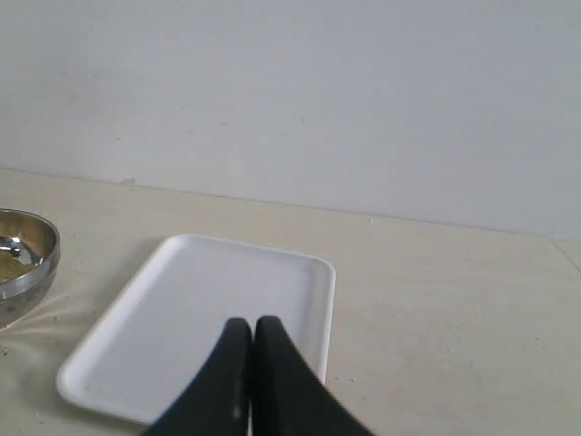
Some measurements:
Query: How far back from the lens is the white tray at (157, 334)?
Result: 435 mm
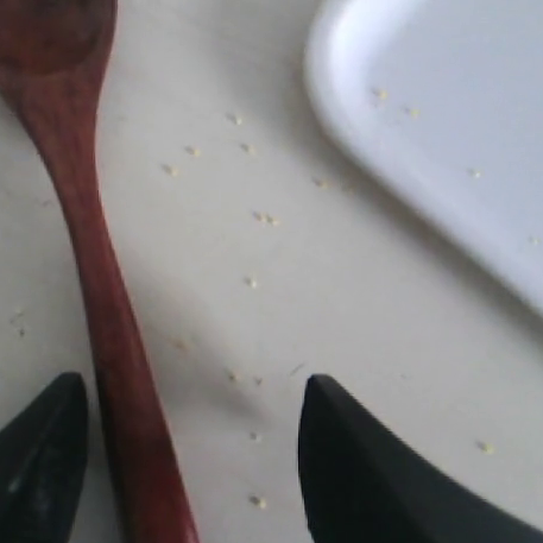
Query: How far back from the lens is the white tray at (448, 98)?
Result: 158 mm
